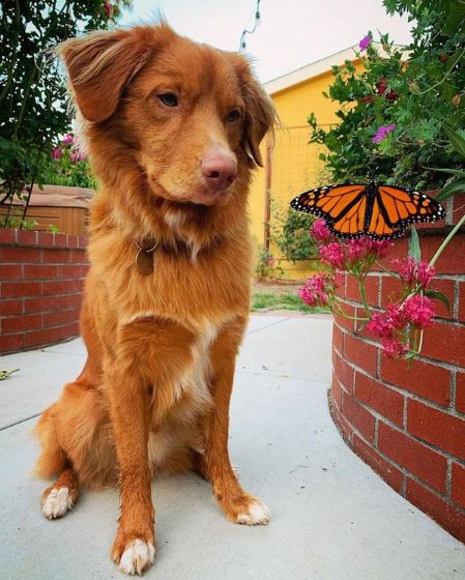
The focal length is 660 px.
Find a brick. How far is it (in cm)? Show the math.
Location: (413, 456)
Edge pixels: (378, 430), (445, 481)
Span in pixels = √((445 - 378)² + (481 - 430)²) = 84 px
Physical span ≈ 17.0 cm
Depth = focal length · physical span / span in pixels = 660 · 17.0 / 84 = 133.6 cm
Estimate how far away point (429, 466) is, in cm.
127.8
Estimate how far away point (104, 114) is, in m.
1.33
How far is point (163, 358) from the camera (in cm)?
128.7
